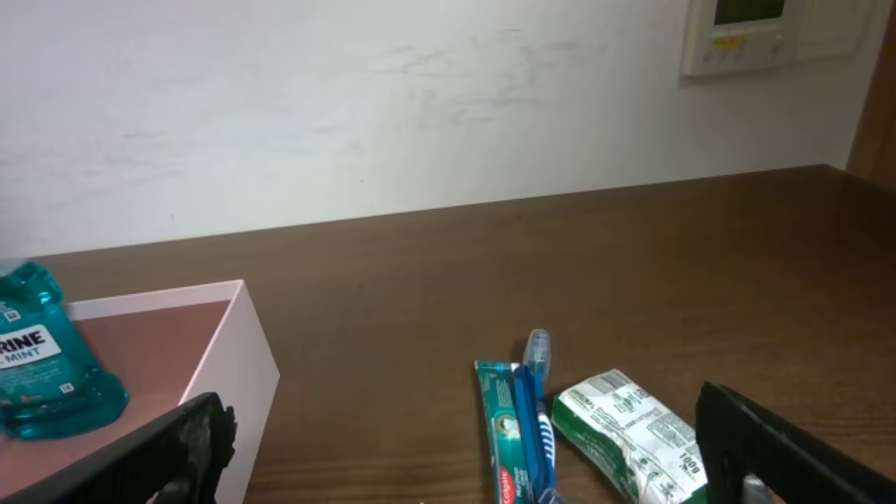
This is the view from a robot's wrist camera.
After the gripper moves 200 mm in its pointing direction, are the fingertips beyond the point level with the green-and-white packet? Write 1 for yes and 0 for no.
Answer:
1
Could you check whether the gripper is right or left of the blue mouthwash bottle in this image?
Answer:
Right
What horizontal direction, left or right, takes the blue mouthwash bottle to the toothpaste tube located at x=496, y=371 in this picture?
Answer:
Right
The toothpaste tube is fixed in place; which horizontal direction should the green-and-white packet be shifted to reach it?
Answer:
Left
Should the gripper be moved down or up in the picture so that it moves toward the green-and-white packet?
Answer:
Down
